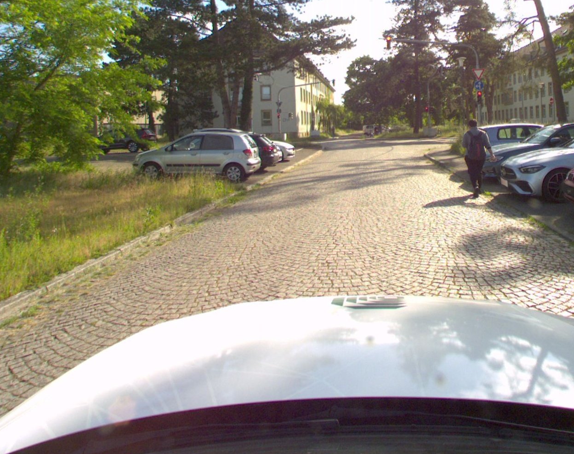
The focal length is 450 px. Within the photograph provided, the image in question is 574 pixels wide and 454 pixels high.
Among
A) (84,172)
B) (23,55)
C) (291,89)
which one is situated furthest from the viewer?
(291,89)

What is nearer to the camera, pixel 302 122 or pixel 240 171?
pixel 240 171

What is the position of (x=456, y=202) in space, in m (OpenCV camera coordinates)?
(3.30, -0.41, 8.38)

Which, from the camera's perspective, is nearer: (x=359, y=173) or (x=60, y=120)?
(x=60, y=120)

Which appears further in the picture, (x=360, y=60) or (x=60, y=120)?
(x=360, y=60)

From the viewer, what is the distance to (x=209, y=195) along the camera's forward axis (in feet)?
34.5

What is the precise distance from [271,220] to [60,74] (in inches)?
351

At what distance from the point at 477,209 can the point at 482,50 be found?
42338 millimetres

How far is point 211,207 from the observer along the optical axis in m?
9.90

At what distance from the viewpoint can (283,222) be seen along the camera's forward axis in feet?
24.6

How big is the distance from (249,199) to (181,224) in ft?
8.56

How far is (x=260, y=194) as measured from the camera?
1118cm

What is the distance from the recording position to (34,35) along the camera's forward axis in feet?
45.0

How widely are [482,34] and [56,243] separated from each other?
49.9 metres

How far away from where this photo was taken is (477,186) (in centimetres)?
960

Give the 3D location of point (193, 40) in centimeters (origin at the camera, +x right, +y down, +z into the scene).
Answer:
(-695, -1357, 3265)

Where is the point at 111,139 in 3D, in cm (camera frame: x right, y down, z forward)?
(-493, -253, 1361)

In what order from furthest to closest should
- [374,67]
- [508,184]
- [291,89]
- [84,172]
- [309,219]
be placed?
[374,67], [291,89], [84,172], [508,184], [309,219]

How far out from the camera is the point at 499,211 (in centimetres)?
762

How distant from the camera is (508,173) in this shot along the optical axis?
27.9 ft

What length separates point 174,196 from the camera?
10008mm

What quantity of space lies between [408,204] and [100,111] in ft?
31.8

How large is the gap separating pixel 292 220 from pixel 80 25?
27.1ft
